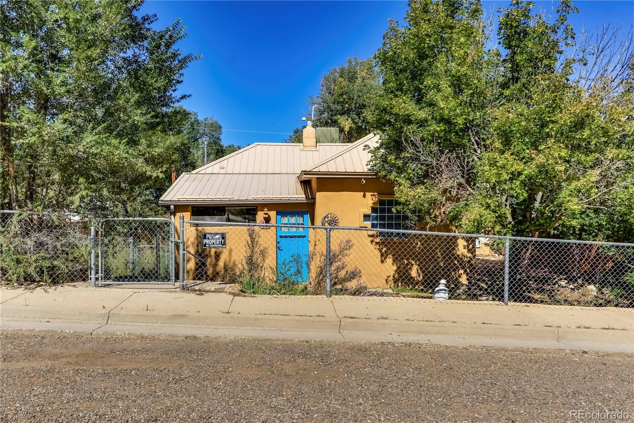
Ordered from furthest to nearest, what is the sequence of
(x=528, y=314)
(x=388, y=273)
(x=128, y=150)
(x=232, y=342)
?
(x=388, y=273) → (x=128, y=150) → (x=528, y=314) → (x=232, y=342)

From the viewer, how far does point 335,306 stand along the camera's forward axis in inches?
242

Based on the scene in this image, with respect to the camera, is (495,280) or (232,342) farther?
(495,280)

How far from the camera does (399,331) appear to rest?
5352 millimetres

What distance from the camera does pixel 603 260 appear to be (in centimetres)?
839

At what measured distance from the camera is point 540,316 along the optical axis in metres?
5.96

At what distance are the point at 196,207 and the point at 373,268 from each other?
18.0 ft

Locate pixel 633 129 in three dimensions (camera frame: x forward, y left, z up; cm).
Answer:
(608, -502, 130)

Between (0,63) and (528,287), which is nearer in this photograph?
(0,63)

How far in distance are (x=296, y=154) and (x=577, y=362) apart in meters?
11.9

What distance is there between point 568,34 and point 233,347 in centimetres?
811

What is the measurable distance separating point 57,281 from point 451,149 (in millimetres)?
7793

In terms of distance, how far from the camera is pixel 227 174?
13.7 m

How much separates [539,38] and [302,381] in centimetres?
750

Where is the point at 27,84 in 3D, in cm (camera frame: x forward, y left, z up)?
(685, 518, 227)

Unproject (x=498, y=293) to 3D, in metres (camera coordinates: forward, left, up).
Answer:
(8.07, -3.82, -1.73)

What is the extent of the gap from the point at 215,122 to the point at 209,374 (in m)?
68.7

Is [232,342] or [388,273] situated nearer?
[232,342]

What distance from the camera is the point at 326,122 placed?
32344mm

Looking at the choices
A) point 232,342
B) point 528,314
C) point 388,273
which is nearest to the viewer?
point 232,342

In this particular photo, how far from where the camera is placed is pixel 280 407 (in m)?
3.31

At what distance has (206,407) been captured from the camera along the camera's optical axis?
10.6 ft

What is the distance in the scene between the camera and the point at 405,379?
3943 mm
